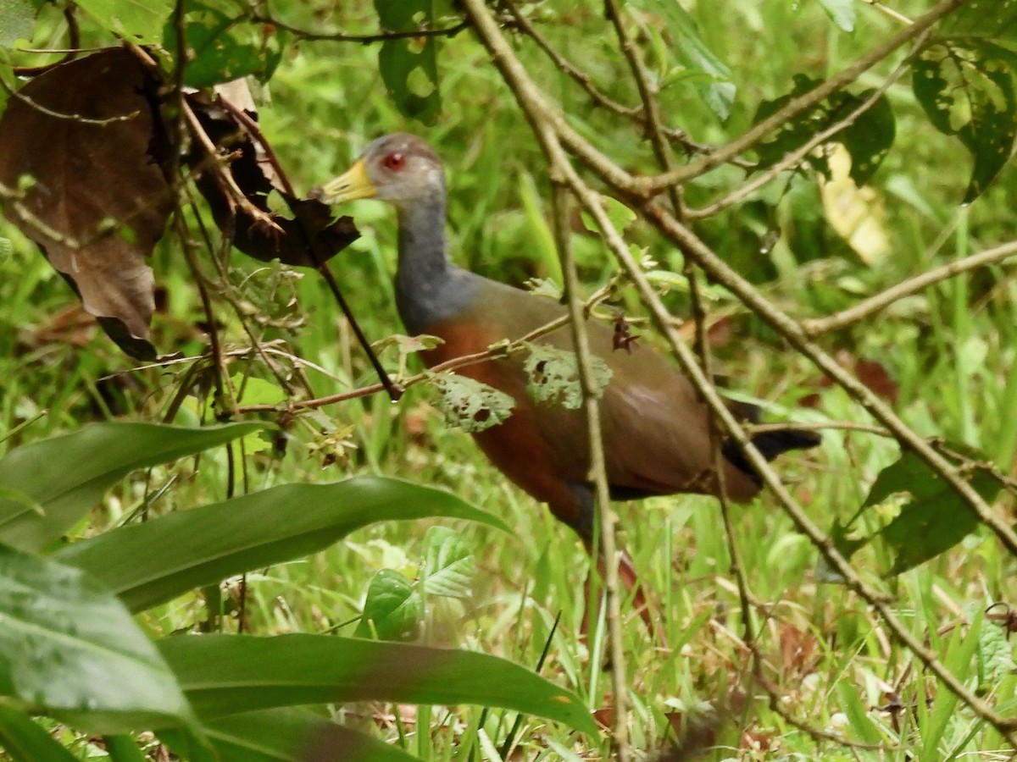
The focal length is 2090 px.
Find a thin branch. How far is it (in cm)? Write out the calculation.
Pixel: (436, 369)
Edge pixels: (240, 411), (606, 295)
Size in pixels = √((606 − 240)² + (411 − 295)²) = 384 px
Real size ≈ 21.1 cm
Depth = focal length × real size / size in pixels = 2090 × 21.1 / 384 = 114.8 cm
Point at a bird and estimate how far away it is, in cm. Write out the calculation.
Pixel: (542, 430)
Edge pixels: (335, 178), (749, 499)
Size in pixels = √((749 − 335)² + (499 − 178)²) = 524 px
Real size ≈ 43.7 cm
Depth = focal length × real size / size in pixels = 2090 × 43.7 / 524 = 174.3 cm
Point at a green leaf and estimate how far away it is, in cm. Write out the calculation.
Pixel: (250, 534)
Edge pixels: (64, 562), (497, 519)
Size in pixels = √((497 − 64)² + (562 − 519)²) = 435 px
Real size ≈ 22.1 cm
Depth = focal length × real size / size in pixels = 2090 × 22.1 / 435 = 106.2 cm
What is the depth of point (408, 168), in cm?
192.8
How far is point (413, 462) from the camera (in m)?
1.941
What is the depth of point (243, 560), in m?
1.061
